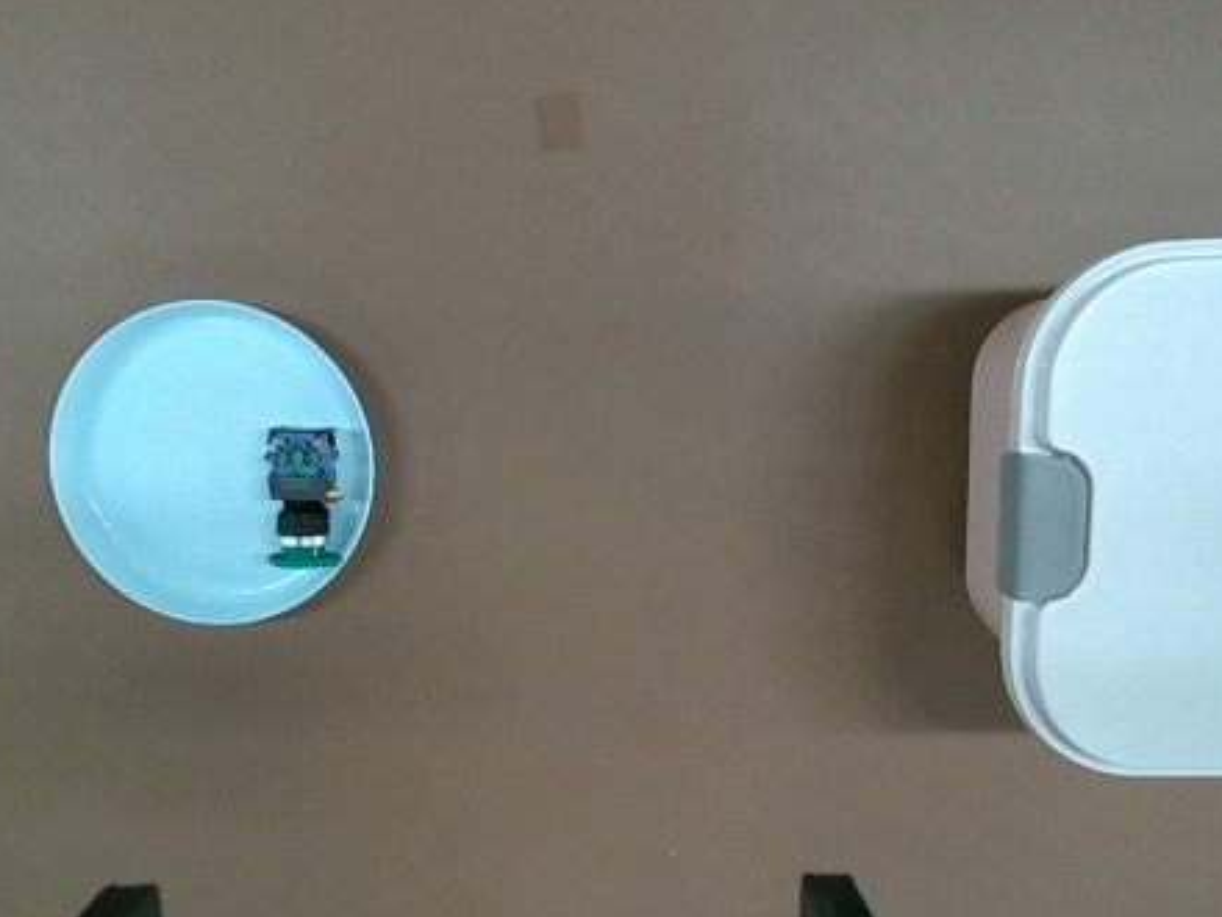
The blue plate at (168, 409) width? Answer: Approx. 7.3 in.
